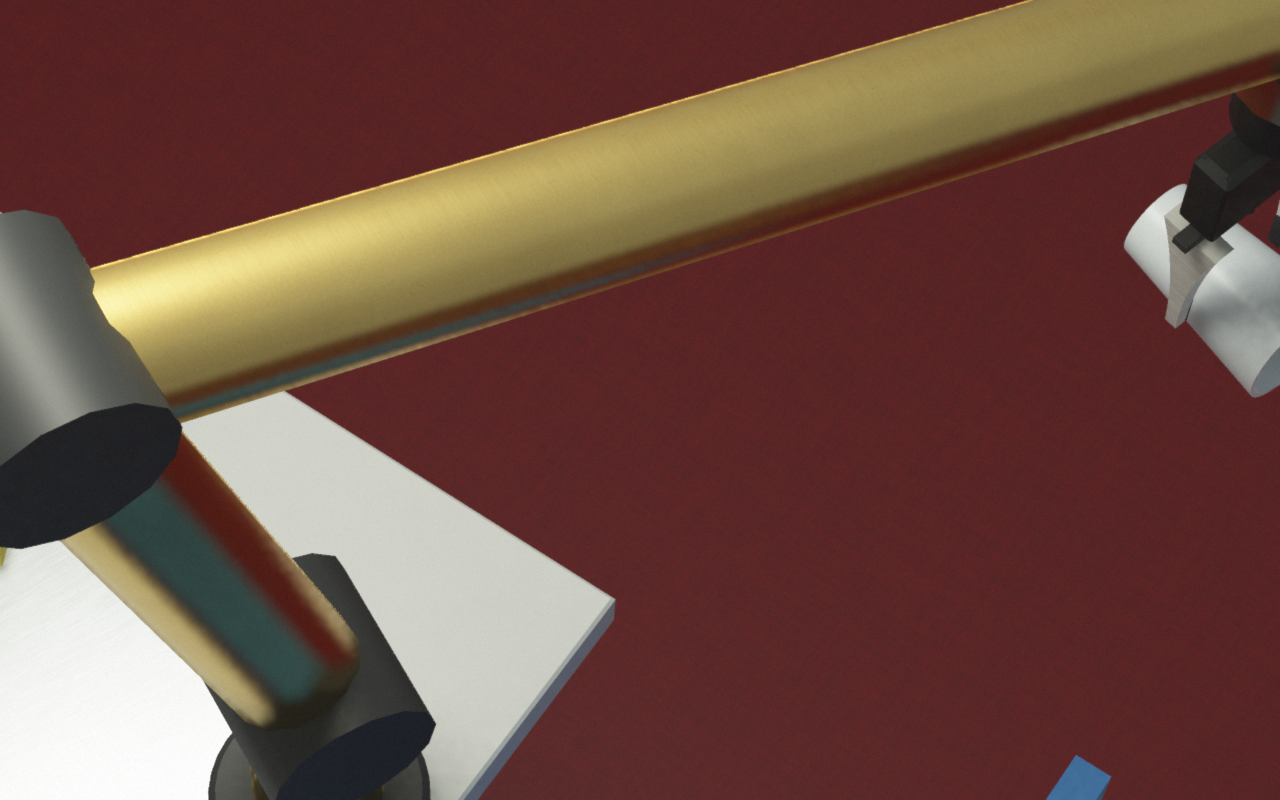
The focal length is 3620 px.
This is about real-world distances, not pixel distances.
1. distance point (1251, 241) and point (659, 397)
Approximately 1.06 m
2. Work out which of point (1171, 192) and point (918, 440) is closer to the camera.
Point (1171, 192)
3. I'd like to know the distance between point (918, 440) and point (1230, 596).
Approximately 0.28 m
